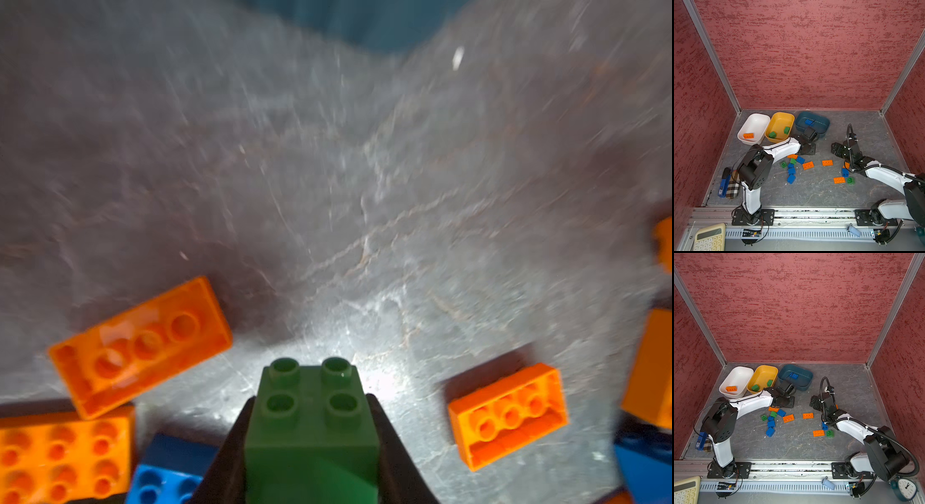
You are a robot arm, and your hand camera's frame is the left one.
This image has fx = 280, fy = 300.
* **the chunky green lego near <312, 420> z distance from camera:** 7.4 centimeters.
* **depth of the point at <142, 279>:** 12.2 centimeters.
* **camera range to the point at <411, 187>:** 15.5 centimeters.
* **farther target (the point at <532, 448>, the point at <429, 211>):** The point at <532, 448>.
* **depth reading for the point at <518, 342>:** 18.0 centimeters.
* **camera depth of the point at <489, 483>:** 18.0 centimeters.
